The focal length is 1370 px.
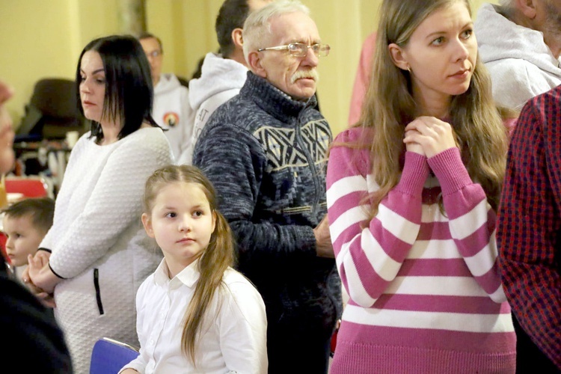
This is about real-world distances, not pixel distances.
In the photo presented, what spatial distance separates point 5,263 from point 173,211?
169 cm

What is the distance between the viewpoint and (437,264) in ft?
9.72

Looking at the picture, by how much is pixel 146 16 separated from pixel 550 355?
13917 mm

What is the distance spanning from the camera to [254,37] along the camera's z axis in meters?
4.41

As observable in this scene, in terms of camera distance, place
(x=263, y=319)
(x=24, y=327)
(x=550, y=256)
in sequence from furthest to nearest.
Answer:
(x=263, y=319) > (x=550, y=256) > (x=24, y=327)

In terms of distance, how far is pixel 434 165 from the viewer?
2.93m

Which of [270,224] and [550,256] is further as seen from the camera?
[270,224]

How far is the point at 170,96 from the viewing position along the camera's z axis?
10032 mm

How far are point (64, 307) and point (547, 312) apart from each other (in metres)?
2.53

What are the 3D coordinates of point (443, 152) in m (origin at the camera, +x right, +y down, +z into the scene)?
(0.35, -0.07, 2.94)

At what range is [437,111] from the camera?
325 centimetres

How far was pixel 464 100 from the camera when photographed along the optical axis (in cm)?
322

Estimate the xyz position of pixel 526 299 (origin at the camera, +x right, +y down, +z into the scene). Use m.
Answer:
(0.44, 0.20, 2.46)

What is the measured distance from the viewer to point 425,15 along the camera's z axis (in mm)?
3061

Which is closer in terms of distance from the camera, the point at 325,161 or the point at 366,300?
the point at 366,300

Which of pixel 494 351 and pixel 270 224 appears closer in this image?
pixel 494 351

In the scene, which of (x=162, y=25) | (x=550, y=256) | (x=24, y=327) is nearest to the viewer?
(x=24, y=327)

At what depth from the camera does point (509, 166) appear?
2.53 m

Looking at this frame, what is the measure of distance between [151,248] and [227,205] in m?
0.66

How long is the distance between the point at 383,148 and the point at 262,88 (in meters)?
1.22

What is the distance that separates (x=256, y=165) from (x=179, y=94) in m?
6.07

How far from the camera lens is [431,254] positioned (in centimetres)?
298

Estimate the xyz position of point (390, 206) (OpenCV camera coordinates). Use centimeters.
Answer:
(24, 4, 294)
